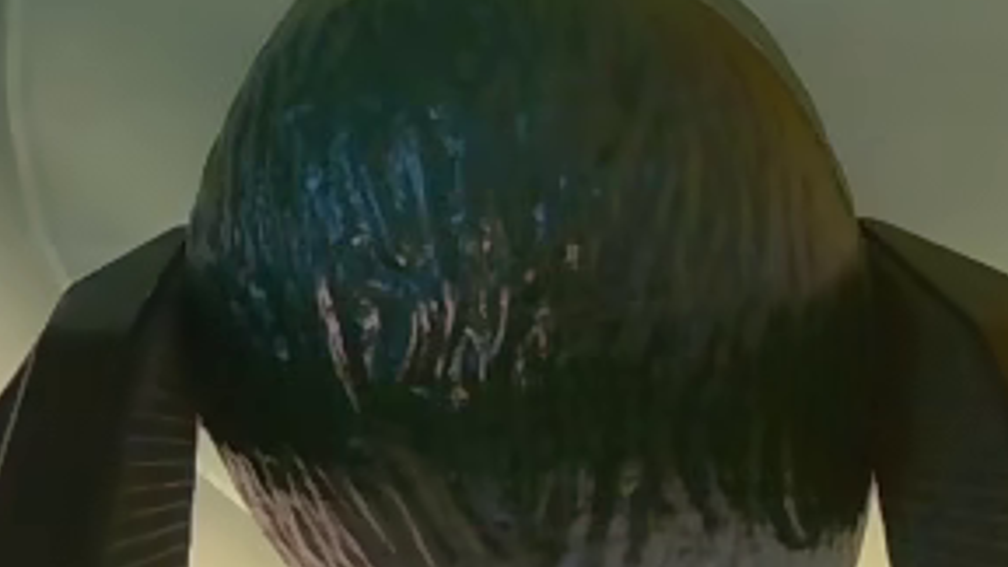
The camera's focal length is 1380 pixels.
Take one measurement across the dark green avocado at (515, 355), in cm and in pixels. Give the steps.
Real size: about 5.4 cm
Edge pixels: (194, 362), (866, 349)
Apparent size = sqrt((866 - 194)^2 + (362 - 349)^2) = 672 px
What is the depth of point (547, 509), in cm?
10.2
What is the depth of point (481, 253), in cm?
9.9
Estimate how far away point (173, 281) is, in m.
0.12
